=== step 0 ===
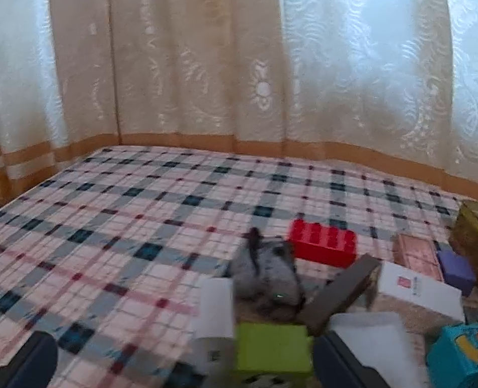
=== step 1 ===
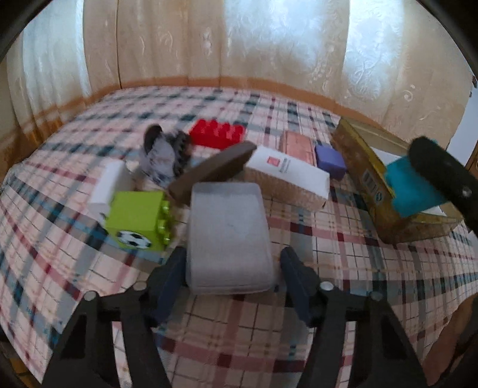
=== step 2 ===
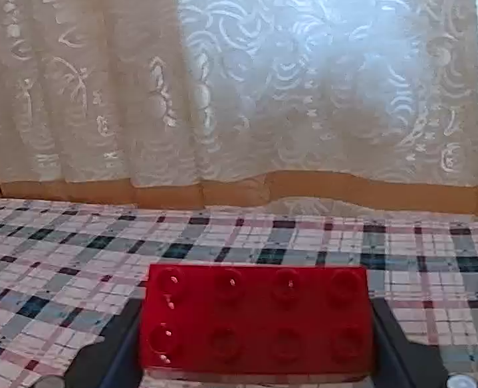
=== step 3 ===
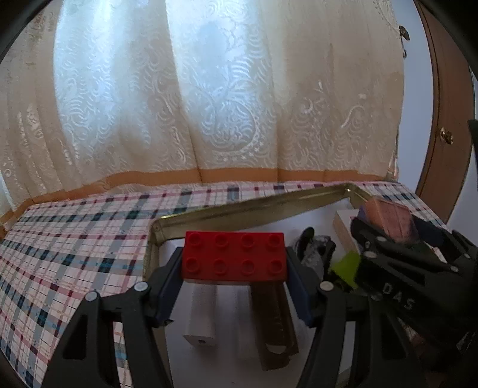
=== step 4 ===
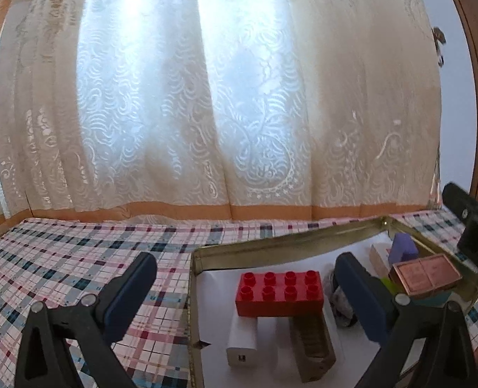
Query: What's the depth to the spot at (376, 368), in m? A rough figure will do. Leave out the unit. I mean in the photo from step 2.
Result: 0.09
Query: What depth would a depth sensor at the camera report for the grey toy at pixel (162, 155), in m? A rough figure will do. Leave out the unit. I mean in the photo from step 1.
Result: 0.15
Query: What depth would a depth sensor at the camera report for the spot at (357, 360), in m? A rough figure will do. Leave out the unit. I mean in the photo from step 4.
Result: 0.12
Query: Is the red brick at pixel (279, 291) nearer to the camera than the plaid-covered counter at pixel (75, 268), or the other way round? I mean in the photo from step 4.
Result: red brick
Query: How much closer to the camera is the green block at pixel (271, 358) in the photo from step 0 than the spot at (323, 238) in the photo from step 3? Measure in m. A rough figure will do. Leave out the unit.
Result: 0.03
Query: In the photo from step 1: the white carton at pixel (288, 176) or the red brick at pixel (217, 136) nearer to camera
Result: white carton
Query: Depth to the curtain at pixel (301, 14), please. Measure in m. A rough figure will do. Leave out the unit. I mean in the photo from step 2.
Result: 0.36
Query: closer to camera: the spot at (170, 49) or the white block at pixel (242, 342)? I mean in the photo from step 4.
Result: white block at pixel (242, 342)
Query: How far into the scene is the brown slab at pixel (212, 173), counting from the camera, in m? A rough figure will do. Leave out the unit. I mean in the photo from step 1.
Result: 0.15
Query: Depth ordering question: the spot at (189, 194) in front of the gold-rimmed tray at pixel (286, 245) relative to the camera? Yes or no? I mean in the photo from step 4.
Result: No
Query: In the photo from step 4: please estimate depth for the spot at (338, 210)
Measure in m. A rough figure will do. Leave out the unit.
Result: 0.38
